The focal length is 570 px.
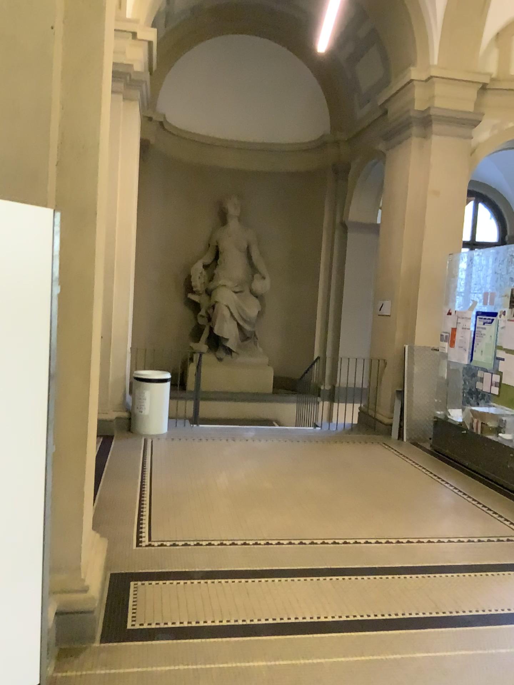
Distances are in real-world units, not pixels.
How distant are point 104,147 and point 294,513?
10.0ft

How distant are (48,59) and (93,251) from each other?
830mm

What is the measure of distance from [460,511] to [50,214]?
4.09 metres

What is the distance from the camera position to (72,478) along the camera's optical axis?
2.78 m

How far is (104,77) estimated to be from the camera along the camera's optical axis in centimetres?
267

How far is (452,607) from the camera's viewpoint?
3221mm

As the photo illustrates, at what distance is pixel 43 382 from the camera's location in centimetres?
205

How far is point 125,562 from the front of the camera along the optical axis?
11.5 feet

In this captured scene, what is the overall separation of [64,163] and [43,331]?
2.99 ft

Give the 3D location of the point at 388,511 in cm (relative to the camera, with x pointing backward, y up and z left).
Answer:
(-463, -143, -107)

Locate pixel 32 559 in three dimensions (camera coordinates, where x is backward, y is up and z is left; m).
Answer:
(-2.11, -0.83, 0.83)

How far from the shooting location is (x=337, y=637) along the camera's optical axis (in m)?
2.86

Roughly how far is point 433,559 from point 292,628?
4.43ft

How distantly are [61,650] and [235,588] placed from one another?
104 centimetres

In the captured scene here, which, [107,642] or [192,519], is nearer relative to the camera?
[107,642]

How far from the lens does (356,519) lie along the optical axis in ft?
14.5

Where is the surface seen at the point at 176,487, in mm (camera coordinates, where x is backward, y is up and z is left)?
(-4949, -1317, 687)

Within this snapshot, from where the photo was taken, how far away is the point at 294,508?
4590mm

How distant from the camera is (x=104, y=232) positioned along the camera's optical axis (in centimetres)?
299
